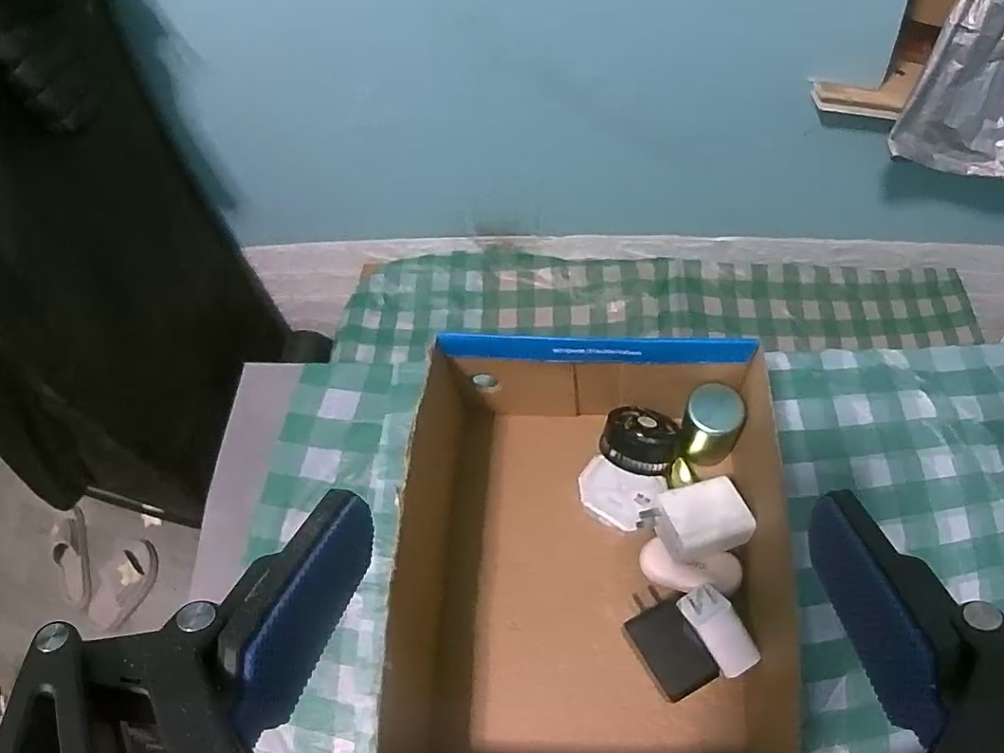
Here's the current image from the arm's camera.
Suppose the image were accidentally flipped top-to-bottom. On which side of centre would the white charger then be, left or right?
right
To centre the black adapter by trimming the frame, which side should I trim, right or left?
left
